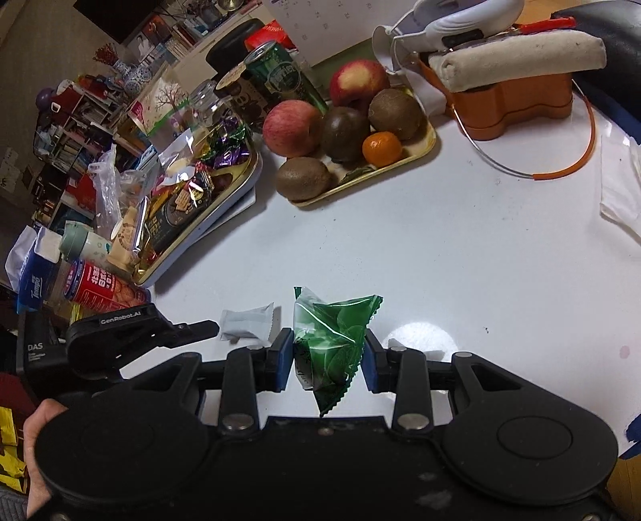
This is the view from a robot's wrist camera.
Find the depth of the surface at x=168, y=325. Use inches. Looks like 8.4in.
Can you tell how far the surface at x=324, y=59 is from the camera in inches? Maybe 13.5in.
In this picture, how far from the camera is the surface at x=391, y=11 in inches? I'd say 11.0in.
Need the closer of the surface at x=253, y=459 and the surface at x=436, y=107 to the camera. Closer: the surface at x=253, y=459
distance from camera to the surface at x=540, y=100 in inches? 8.5in or so.
